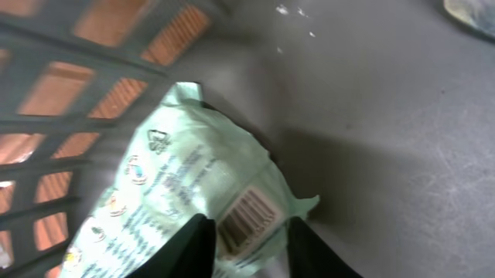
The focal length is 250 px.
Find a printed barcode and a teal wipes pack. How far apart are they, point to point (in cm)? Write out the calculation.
Printed barcode: pixel (250, 220), depth ≈ 8.7 cm
Teal wipes pack: pixel (198, 169), depth ≈ 9.3 cm
Difference across the image ≈ 2.6 cm
Depth difference = 9.3 - 8.7 = 0.6 cm
Total distance = √(difference across the image² + depth difference²) = √(2.6² + 0.6²) = 2.7 cm
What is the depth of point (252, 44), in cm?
10.0
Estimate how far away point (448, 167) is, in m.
0.09
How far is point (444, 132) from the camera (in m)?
0.08
